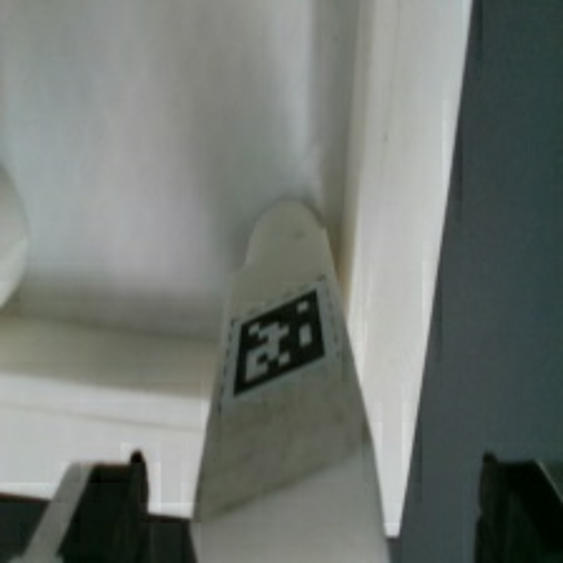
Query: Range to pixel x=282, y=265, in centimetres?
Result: About 11.8 centimetres
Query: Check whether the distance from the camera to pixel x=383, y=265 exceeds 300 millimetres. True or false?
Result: False
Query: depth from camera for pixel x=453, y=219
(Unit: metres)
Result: About 0.156 metres
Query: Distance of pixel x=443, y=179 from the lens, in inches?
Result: About 4.9 inches
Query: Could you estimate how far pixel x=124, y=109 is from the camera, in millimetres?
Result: About 144 millimetres
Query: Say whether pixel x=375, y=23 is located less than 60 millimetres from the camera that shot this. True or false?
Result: False
